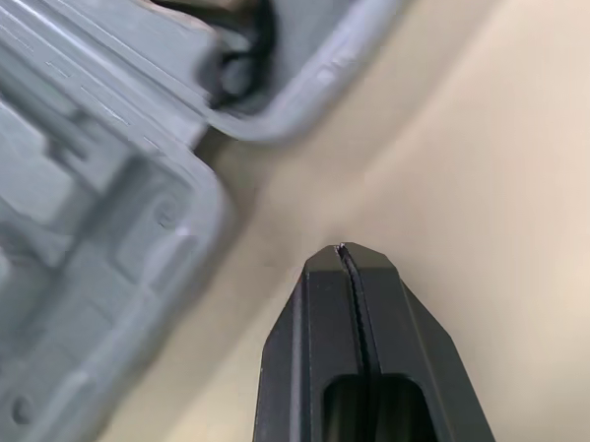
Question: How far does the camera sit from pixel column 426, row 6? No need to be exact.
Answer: 11 cm

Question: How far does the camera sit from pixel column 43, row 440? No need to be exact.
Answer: 9 cm

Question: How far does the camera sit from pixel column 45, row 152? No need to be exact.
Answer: 11 cm

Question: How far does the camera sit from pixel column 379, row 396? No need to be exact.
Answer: 6 cm

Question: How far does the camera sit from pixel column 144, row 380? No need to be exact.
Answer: 11 cm

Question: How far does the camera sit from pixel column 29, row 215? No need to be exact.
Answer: 10 cm

